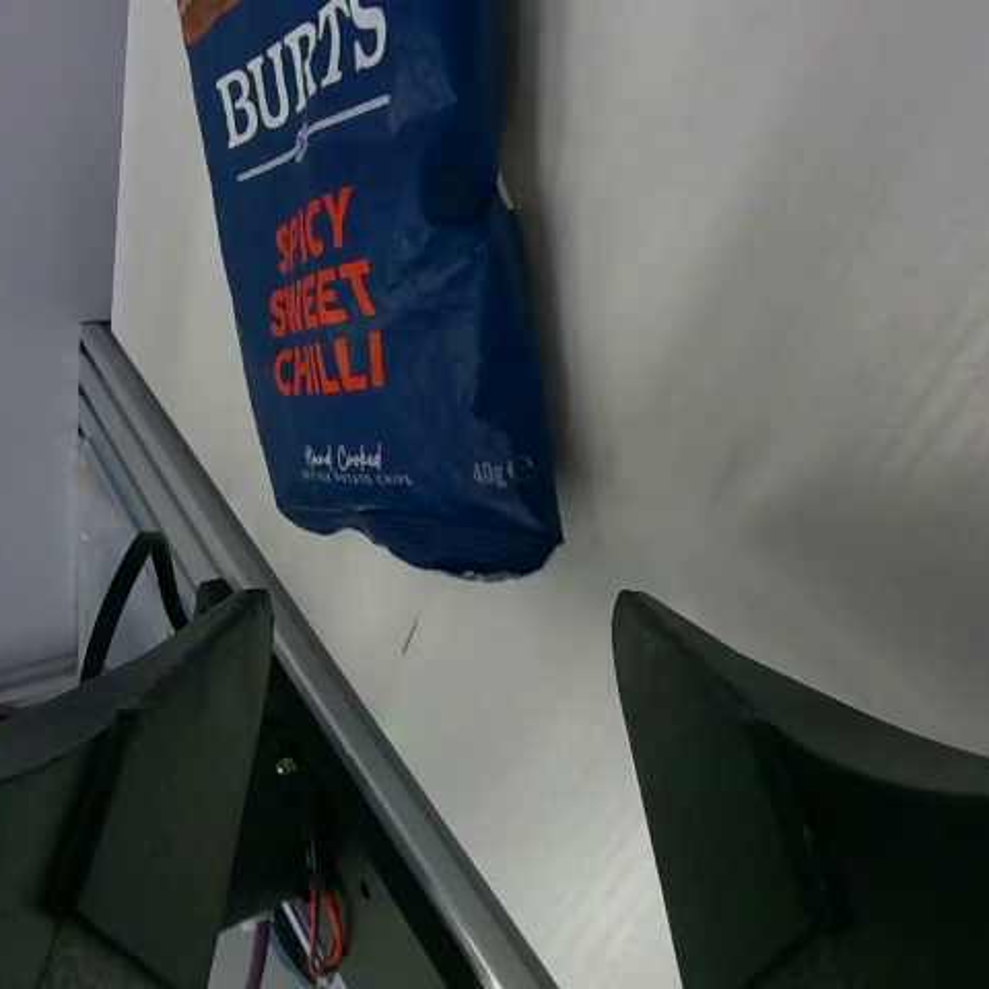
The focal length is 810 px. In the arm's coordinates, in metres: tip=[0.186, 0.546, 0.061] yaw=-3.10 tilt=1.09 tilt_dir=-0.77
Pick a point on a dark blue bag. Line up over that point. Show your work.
Dark blue bag: pixel (347, 112)
Where the gripper would land: (611, 569)
Offset right in the image ≈ -0.049 m
Offset up in the image ≈ 0.101 m
Image right, in the arm's axes = (cos(yaw), sin(yaw)) = (cos(-3.10), sin(-3.10)) = (-0.999, -0.042)
Image up, in the arm's axes = (-sin(yaw), cos(yaw)) = (0.042, -0.999)
Move = offset right × image right + offset up × image up = -0.049 × (-0.999, -0.042) + 0.101 × (0.042, -0.999) = (0.053, -0.099) m
Goal = tip + move = (0.186, 0.546) + (0.053, -0.099) = (0.239, 0.447) m
Length of the move = √(0.053² + (-0.099)²) = 0.112 m
Lined up already (within 0.02 m)? 0.112 ≥ 0.02, so no
